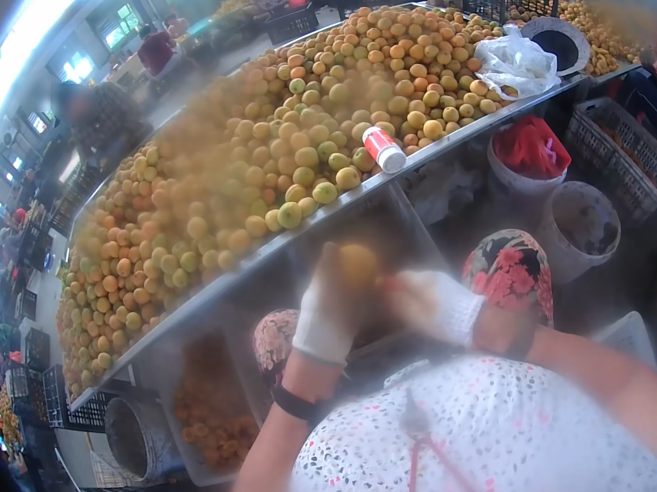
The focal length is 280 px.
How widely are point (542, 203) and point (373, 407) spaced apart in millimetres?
784

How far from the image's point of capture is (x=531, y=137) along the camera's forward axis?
629mm

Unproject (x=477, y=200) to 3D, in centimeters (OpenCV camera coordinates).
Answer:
(52.7, -16.6, 90.3)

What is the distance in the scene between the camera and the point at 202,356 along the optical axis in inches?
33.24

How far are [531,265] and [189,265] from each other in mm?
662

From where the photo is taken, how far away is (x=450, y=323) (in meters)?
0.25

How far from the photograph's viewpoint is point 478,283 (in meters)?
0.39

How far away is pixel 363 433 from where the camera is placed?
0.683ft

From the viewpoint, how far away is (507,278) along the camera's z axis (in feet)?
1.15

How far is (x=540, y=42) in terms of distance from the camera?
49.2 centimetres

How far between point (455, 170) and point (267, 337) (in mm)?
804

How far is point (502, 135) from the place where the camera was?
735 millimetres

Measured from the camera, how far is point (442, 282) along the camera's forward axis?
11.10 inches

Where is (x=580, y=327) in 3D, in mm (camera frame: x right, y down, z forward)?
(768, 262, 591)

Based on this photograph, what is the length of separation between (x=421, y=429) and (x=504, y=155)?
86.5 centimetres

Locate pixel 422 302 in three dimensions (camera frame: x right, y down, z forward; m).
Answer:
(0.094, 0.058, 0.273)
